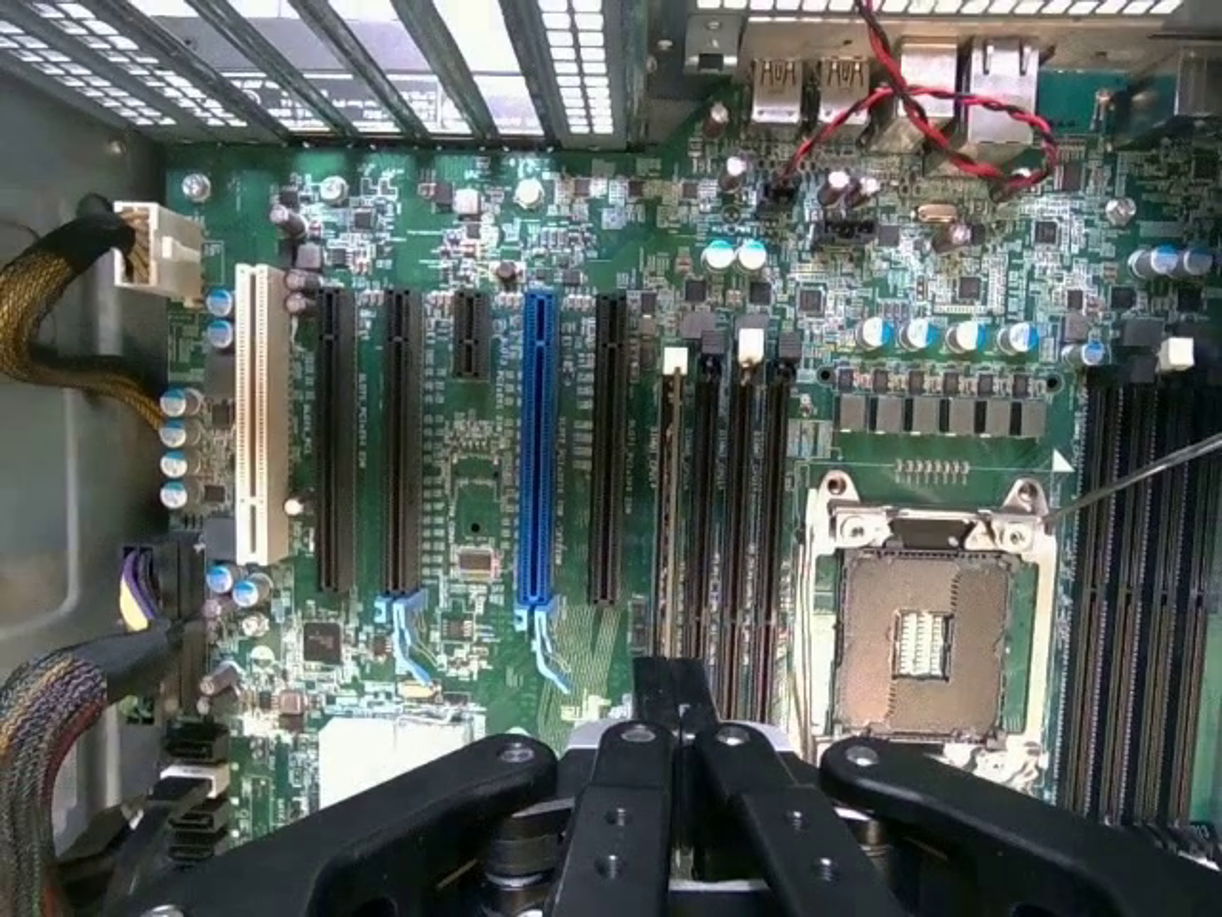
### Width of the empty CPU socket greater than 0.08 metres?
nope

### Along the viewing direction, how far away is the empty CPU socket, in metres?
0.224

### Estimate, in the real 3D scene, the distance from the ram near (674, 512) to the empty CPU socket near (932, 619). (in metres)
0.084

